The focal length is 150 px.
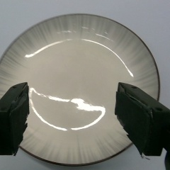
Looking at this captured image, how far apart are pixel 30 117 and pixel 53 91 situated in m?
0.041

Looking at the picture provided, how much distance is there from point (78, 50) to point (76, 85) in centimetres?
5.2

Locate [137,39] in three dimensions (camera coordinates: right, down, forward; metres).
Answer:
(0.059, -0.052, 0.187)

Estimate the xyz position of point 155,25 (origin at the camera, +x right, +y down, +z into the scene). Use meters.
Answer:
(0.097, -0.083, 0.233)

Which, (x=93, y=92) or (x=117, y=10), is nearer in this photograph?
(x=93, y=92)

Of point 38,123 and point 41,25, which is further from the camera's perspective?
point 41,25

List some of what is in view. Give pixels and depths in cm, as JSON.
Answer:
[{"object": "white plate", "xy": [76, 88], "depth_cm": 18.7}]

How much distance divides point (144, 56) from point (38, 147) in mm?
149

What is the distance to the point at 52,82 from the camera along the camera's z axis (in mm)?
190

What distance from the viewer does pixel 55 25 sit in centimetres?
20.7

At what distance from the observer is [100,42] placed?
210mm

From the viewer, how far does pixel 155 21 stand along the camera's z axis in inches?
9.30

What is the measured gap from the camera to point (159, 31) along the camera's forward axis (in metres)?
0.228

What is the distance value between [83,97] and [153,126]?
0.114m

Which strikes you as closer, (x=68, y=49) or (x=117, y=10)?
(x=68, y=49)

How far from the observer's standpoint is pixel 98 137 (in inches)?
6.28

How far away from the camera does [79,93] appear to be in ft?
0.605

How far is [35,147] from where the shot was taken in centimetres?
14.5
